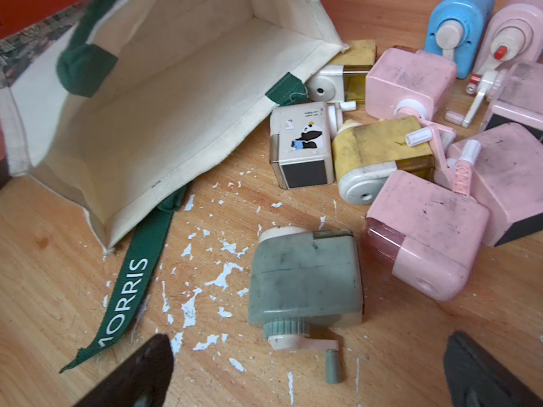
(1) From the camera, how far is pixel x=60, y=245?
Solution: 36.3 centimeters
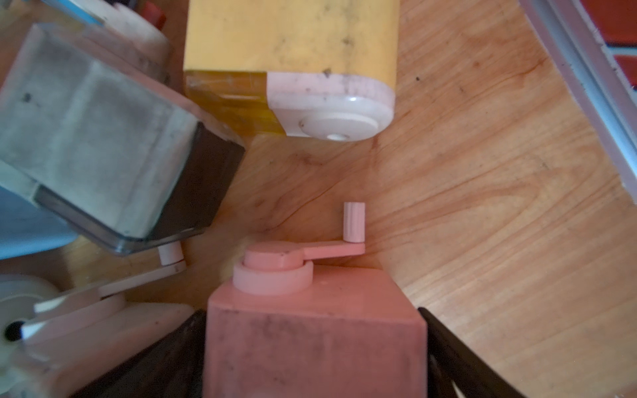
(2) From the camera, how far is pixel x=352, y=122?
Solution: 9.0 centimeters
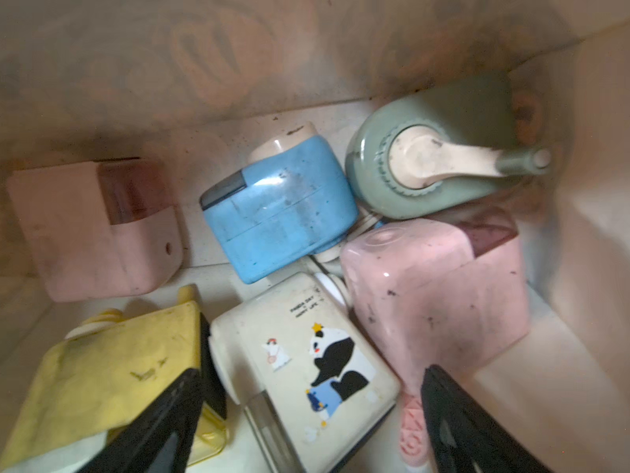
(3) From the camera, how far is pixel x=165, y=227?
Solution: 18.8 centimeters
